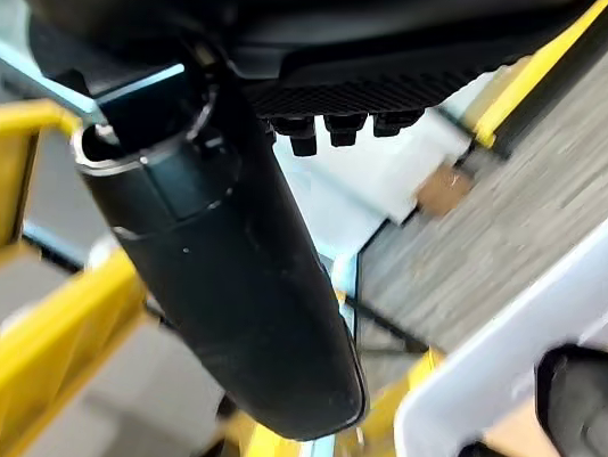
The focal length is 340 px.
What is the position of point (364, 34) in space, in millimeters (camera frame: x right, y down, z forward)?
(9, -29, 53)

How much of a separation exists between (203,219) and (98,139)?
2.2cm

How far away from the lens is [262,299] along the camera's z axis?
0.072m

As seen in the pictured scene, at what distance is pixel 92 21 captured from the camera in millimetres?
48

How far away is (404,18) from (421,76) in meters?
0.013

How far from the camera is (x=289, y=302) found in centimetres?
7.5

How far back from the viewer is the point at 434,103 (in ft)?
0.235

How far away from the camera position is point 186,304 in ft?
0.228

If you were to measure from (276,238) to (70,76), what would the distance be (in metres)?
0.043

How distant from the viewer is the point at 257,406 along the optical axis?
0.085 metres

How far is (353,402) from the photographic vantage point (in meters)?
0.091

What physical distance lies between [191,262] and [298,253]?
2.2 cm

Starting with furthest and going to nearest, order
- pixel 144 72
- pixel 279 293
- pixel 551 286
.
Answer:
pixel 551 286, pixel 279 293, pixel 144 72

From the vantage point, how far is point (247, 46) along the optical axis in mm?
54

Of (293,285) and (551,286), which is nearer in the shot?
(293,285)

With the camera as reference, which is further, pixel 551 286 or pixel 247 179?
pixel 551 286

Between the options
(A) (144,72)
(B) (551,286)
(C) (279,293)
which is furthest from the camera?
(B) (551,286)

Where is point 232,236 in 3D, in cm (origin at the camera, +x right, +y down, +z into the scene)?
(-1.4, 0.2, 6.5)

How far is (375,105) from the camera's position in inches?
2.83

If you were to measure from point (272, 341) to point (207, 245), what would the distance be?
1.08 inches

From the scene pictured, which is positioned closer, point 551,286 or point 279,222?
point 279,222

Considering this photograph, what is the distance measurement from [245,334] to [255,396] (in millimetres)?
20

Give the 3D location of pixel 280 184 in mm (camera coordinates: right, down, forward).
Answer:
(-5, -9, 72)
